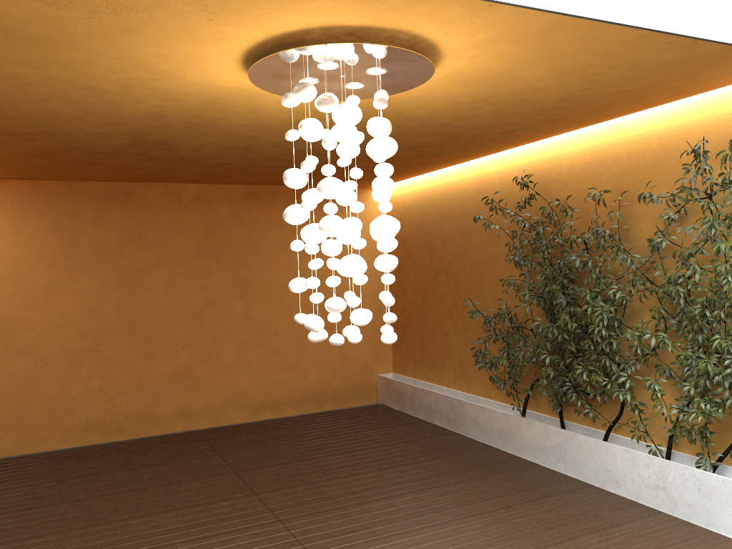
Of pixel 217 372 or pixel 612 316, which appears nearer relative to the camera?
pixel 612 316

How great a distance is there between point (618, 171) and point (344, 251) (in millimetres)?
4180

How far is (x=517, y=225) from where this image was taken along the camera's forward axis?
236 inches

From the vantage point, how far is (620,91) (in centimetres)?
424

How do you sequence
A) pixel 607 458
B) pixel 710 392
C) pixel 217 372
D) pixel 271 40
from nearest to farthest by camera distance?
pixel 271 40 → pixel 710 392 → pixel 607 458 → pixel 217 372

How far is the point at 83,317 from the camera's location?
720cm

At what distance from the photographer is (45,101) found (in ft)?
12.9

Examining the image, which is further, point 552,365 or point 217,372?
point 217,372

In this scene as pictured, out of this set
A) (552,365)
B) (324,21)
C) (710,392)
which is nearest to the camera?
(324,21)

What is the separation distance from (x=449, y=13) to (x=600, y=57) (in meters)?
1.16

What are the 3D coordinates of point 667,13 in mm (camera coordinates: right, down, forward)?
(1495, -1296, 3144)

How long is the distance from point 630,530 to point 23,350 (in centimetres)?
619

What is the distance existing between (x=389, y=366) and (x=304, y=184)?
580cm

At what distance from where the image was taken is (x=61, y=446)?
709 centimetres

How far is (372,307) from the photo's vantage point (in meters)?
8.79

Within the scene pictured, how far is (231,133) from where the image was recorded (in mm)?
5043

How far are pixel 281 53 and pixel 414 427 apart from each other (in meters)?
5.26

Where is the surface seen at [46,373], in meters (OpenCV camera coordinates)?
(-3.54, 1.10, 7.03)

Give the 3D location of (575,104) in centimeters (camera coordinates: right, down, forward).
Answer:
(150, -122, 454)

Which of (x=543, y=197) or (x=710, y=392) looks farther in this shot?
(x=543, y=197)

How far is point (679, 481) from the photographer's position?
4.52m

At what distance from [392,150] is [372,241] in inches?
222

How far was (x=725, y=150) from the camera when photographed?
13.3 ft
